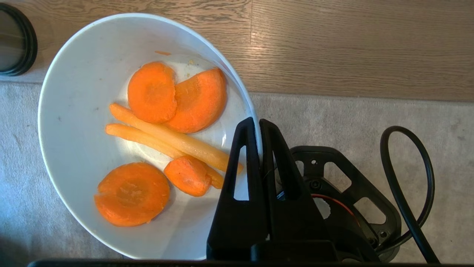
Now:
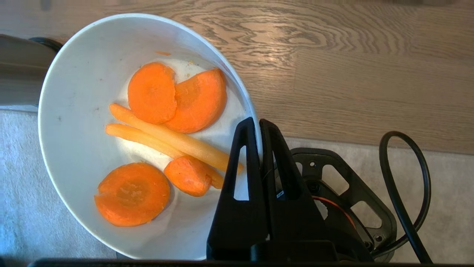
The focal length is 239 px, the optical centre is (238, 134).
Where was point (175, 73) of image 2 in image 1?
moved
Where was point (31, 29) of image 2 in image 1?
out of view
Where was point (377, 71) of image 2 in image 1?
[332, 17]
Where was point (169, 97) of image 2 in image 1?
moved
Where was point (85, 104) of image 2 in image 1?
moved
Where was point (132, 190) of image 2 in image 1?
moved
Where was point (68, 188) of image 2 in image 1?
moved
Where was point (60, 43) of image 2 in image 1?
[14, 7]
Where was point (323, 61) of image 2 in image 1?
[277, 11]
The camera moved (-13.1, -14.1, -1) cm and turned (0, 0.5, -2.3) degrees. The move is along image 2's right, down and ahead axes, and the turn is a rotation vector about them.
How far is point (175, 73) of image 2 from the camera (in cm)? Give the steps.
Match in image 1: it moved, so can't triangulate
Estimated depth ≈ 14.4 cm
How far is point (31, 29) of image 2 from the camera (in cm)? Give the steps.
Match in image 1: out of view, so can't triangulate
Estimated depth ≈ 76.6 cm
